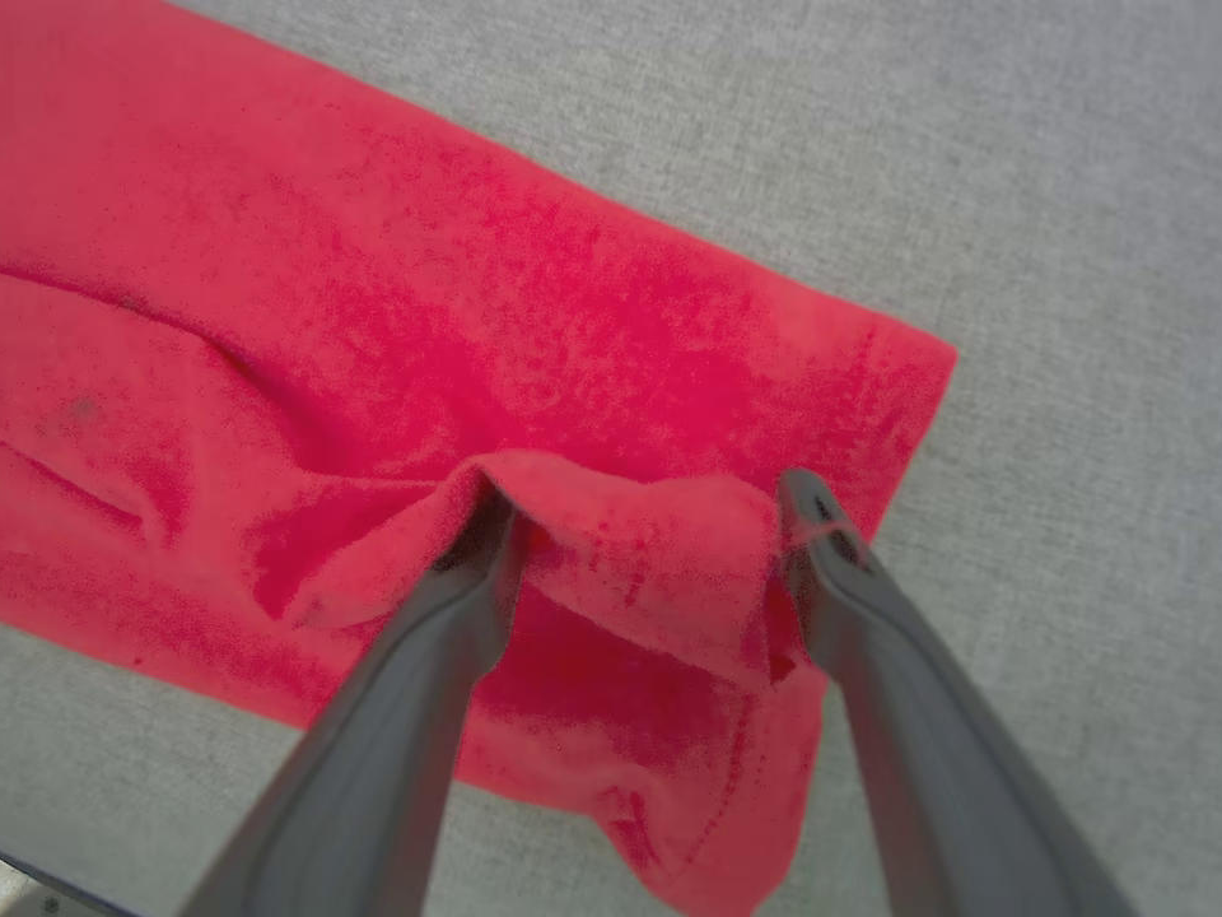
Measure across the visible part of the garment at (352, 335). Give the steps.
Actual size ≈ 13.8 cm
Edges: (203, 692), (442, 121)
Size in pixels = √((442 - 203)² + (692 - 121)²) = 619 px
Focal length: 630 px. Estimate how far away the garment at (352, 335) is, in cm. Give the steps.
Depth = focal length · actual size / size in pixels = 630 · 13.8 / 619 = 14.0 cm
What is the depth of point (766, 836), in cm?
12.3
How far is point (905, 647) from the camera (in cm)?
7.3
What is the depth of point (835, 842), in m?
0.133
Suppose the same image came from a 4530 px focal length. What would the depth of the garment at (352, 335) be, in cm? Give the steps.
Depth = focal length · actual size / size in pixels = 4530 · 13.8 / 619 = 101.0 cm
